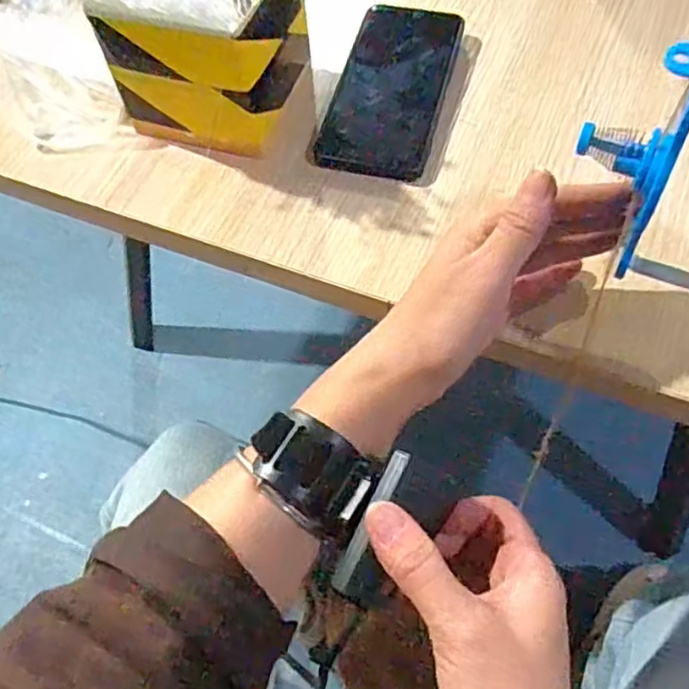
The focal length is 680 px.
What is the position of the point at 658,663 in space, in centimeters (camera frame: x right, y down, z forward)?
(23.8, 24.1, 51.1)

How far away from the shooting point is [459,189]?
0.448m

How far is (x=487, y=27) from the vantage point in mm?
533

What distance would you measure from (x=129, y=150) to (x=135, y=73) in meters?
0.062

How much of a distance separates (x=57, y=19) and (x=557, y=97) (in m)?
0.398

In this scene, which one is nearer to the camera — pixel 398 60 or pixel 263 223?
pixel 263 223

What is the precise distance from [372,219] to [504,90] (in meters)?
0.154

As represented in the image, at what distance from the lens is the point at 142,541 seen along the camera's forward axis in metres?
0.302

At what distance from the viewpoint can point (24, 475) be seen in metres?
1.229

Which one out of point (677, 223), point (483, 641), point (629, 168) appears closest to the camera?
point (483, 641)

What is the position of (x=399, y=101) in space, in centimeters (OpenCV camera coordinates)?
(3.9, -17.4, 48.2)

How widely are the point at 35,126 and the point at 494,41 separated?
355 millimetres

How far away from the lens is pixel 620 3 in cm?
53.7

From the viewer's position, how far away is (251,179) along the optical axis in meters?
0.463

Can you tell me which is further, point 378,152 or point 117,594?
point 378,152

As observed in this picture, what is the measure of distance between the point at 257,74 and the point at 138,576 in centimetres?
30.5

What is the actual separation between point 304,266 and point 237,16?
150 mm

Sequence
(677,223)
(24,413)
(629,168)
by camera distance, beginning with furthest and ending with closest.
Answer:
(24,413) → (677,223) → (629,168)

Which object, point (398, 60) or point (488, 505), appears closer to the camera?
point (488, 505)

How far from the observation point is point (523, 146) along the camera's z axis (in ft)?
1.516

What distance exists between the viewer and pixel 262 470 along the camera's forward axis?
0.310 m

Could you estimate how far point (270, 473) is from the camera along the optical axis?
12.12 inches

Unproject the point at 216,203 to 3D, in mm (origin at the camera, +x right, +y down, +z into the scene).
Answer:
(-87, -95, 456)
